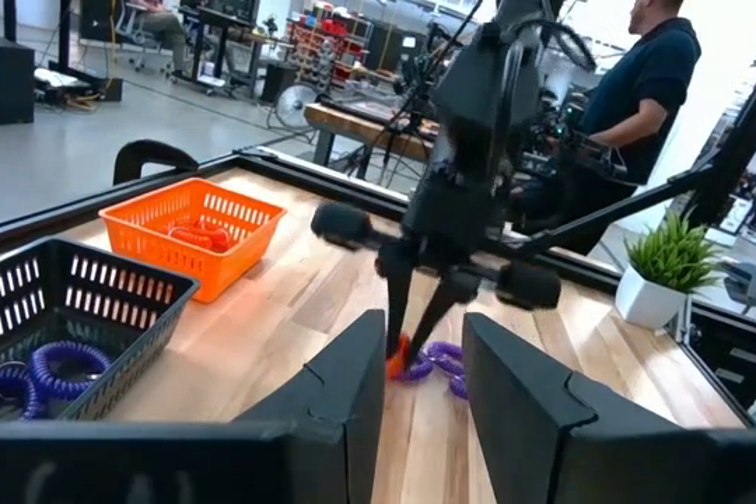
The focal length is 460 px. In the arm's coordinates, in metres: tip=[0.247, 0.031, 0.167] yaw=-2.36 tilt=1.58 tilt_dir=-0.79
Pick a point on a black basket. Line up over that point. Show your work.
Black basket: pixel (62, 291)
Where the gripper would land: below the picture
Offset right in the picture ≈ -0.219 m
Offset up in the picture ≈ 0.206 m
Picture right, in the arm's axes = (cos(yaw), sin(yaw)) = (cos(-2.36), sin(-2.36)) = (-0.710, -0.704)
Picture up, in the arm's axes = (-sin(yaw), cos(yaw)) = (0.704, -0.710)
Move = offset right × picture right + offset up × picture up = -0.219 × (-0.710, -0.704) + 0.206 × (0.704, -0.710) = (0.301, 0.008) m
Target = tip + move = (0.247, 0.031) + (0.301, 0.008) = (0.548, 0.039) m
Distance to move = √(0.301² + 0.008²) = 0.301 m
Lined up before moving (within 0.02 m)? 0.301 ≥ 0.02, so no
